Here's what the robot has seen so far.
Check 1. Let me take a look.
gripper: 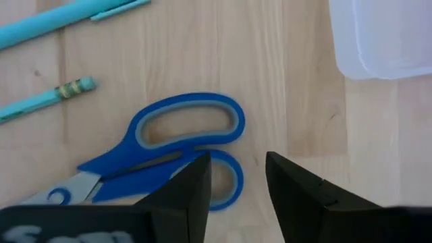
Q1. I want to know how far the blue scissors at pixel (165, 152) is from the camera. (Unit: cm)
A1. About 13.1 cm from the camera.

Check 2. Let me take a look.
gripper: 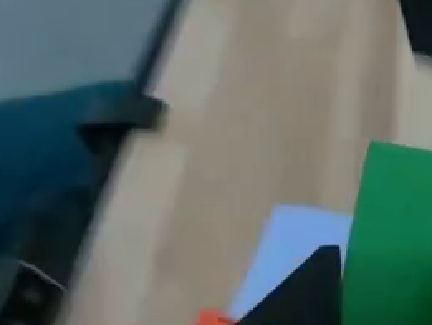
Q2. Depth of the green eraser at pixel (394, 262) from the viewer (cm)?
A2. Looks like 10.9 cm.

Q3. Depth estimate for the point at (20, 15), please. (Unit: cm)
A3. Around 189.0 cm.

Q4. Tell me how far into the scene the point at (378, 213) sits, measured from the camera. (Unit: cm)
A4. Close to 11.3 cm.

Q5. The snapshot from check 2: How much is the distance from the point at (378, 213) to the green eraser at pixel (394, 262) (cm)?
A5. I get 1.1 cm.

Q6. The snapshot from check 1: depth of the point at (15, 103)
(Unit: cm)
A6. The camera is 12.0 cm from the point at (15, 103).

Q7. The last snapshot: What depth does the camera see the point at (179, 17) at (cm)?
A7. Roughly 46.6 cm from the viewpoint.

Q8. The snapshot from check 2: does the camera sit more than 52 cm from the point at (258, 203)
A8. No.

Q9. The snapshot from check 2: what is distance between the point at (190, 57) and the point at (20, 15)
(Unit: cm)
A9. Around 161.6 cm.

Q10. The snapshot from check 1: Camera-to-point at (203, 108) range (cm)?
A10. 14.0 cm or so.

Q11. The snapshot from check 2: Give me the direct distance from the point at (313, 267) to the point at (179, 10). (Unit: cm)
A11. approx 41.0 cm

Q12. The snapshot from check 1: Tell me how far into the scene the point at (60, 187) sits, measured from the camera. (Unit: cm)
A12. It's about 12.4 cm away.

